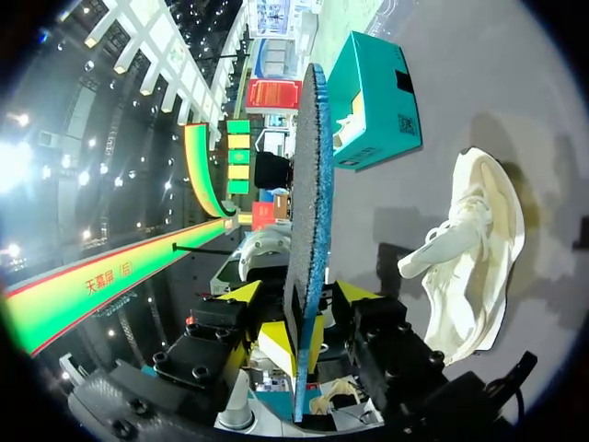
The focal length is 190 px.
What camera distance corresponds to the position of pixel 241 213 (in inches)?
301.30

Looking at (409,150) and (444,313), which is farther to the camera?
(409,150)

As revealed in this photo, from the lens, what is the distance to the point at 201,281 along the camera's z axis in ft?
21.945

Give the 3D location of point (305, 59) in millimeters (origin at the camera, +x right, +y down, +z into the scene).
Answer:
(224, -5278, 5263)

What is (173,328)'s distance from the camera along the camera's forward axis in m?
5.434

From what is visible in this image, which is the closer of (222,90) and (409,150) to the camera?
(409,150)

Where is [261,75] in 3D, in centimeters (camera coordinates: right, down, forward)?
(-144.1, -531.1, 621.5)

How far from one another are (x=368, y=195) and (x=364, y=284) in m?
0.288

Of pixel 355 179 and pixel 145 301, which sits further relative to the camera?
pixel 145 301

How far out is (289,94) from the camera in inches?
249.04

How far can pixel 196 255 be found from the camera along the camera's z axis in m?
6.863

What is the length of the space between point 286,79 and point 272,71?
27.18 inches

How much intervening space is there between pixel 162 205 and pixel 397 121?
712.3cm

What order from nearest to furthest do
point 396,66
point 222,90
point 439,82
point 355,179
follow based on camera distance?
point 439,82 → point 396,66 → point 355,179 → point 222,90

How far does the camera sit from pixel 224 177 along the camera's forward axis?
722.3 cm

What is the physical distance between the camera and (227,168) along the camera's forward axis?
7101 mm

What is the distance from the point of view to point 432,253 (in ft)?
0.454

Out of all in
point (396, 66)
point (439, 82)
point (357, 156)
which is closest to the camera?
point (439, 82)

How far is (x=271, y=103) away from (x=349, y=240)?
7123 millimetres

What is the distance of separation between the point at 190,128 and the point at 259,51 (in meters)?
4.216

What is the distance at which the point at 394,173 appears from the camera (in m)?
0.444

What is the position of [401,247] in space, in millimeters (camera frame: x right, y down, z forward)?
(241, 83, 405)

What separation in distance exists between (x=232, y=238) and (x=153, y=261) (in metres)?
3.517
